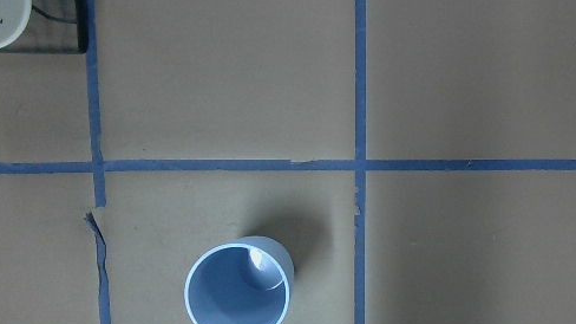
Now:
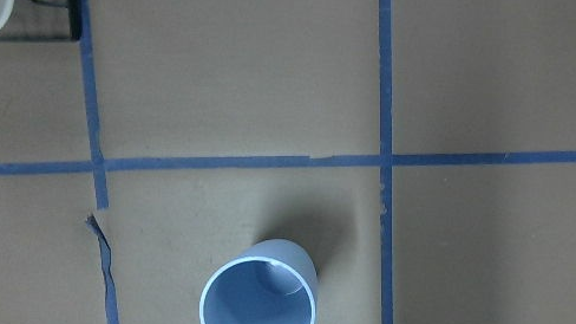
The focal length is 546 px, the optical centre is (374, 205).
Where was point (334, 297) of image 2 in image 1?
[310, 293]
